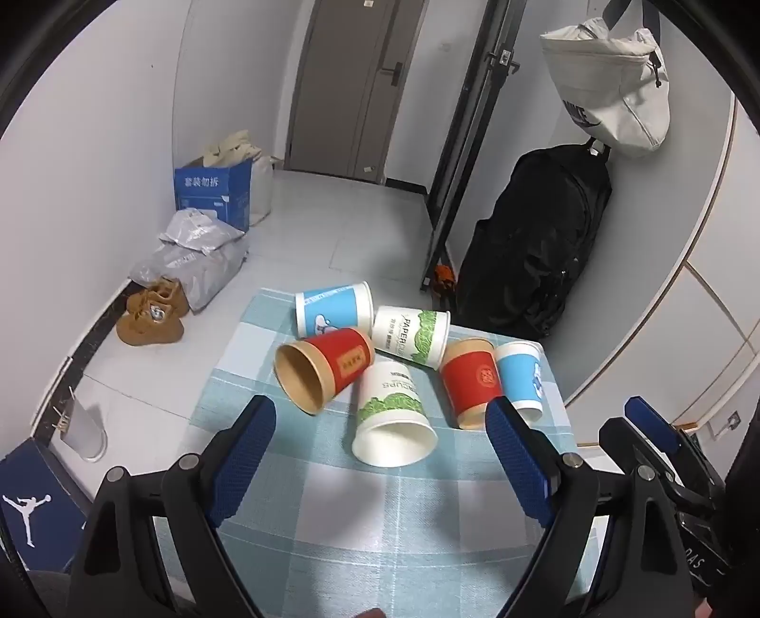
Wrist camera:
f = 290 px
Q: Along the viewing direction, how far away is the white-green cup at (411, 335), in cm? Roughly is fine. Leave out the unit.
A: 30
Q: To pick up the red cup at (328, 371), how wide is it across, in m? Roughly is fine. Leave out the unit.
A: 0.06
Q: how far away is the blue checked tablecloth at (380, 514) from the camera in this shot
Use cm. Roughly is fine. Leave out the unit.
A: 20
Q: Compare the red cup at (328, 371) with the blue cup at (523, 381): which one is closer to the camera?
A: red cup
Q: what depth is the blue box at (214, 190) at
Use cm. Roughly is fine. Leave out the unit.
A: 91
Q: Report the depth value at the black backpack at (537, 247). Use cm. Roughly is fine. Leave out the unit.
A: 42
